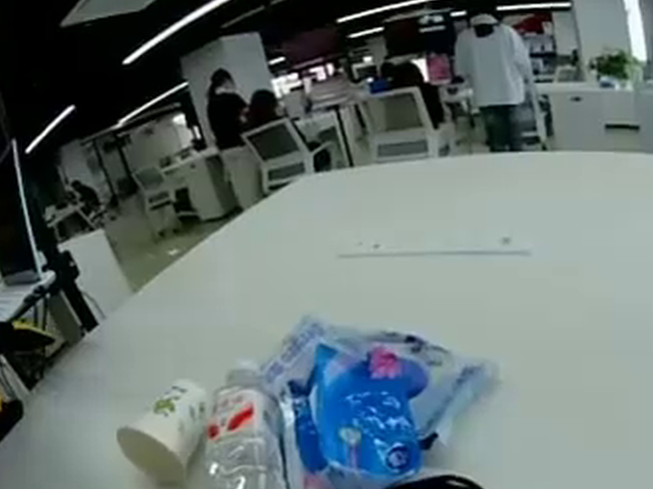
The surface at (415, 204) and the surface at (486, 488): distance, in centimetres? approx. 62.1 cm
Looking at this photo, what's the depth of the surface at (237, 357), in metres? approx. 0.468 m
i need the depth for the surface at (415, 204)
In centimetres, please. approx. 79.2 cm
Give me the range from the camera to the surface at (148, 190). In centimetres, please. approx. 500.1 cm
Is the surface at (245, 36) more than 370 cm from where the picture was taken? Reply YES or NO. YES
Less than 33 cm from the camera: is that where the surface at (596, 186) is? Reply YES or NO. NO
